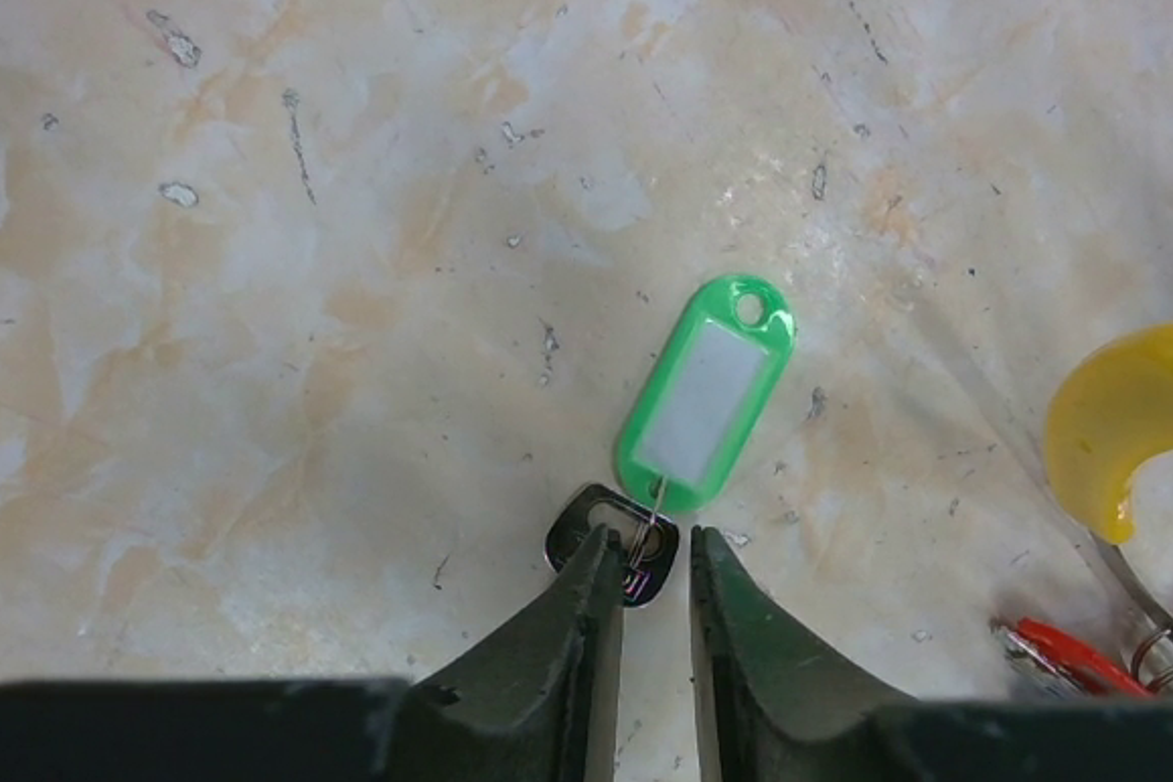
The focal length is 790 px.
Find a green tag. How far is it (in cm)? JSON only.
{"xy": [720, 365], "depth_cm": 15.3}
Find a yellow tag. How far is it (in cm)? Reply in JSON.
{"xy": [1153, 394], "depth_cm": 11.0}
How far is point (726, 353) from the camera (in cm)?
15.3
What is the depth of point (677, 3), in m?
0.144
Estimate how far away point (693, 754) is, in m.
0.164
